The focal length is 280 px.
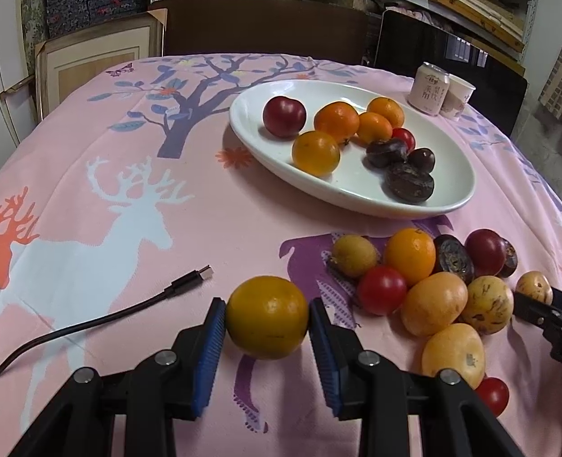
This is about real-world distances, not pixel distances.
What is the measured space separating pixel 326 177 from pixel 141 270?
0.517 ft

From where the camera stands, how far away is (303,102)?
32.0 centimetres

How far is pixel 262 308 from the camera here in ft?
0.35

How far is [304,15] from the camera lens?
0.87 meters

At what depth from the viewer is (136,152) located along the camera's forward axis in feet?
0.76

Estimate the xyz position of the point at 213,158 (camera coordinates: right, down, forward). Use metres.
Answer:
(-0.060, -0.063, 0.239)

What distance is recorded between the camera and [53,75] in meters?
0.76

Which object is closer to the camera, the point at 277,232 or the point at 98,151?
the point at 277,232

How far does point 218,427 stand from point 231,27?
46.71 inches

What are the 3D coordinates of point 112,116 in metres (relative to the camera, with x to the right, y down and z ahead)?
(-0.207, -0.143, 0.279)

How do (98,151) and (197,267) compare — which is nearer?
(197,267)

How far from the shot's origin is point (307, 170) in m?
0.21

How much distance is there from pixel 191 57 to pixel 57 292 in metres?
0.52

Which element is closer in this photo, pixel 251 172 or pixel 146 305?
pixel 146 305

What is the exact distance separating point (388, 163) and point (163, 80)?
1.189 ft

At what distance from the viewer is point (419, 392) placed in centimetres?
6.6

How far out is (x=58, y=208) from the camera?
16.8 centimetres
